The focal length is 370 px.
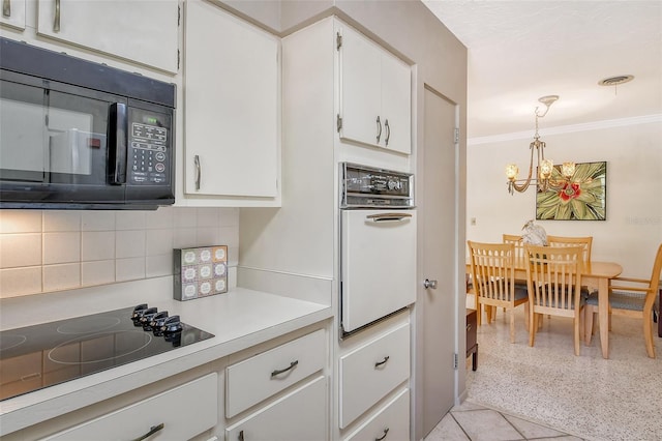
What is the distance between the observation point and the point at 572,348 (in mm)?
3451

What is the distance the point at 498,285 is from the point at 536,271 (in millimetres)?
400

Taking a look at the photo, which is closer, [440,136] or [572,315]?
[440,136]

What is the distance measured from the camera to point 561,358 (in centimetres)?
322

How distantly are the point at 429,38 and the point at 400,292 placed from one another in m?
1.40

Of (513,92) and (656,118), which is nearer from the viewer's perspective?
(513,92)

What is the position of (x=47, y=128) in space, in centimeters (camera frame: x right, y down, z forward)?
(-73, -23, 94)

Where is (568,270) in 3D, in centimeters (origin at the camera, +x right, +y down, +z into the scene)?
(214, 45, 330)

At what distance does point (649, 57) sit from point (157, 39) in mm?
3469

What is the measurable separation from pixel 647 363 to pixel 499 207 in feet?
9.71

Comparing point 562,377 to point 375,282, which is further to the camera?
point 562,377

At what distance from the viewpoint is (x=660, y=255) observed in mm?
3154

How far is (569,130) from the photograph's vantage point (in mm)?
5070

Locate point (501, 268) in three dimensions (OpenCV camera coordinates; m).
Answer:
(1.68, 0.48, 3.62)

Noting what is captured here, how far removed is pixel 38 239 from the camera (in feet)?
4.04

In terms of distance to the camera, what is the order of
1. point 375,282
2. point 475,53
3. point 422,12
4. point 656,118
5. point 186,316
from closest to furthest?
point 186,316 < point 375,282 < point 422,12 < point 475,53 < point 656,118

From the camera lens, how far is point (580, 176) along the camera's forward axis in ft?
16.3

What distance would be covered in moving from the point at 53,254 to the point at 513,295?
3.65m

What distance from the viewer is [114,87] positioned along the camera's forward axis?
1.06 meters

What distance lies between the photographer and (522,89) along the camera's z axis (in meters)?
3.53

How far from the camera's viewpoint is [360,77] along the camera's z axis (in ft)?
5.15

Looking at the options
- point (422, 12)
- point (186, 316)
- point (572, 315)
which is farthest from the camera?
point (572, 315)

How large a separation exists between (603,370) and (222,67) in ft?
11.7
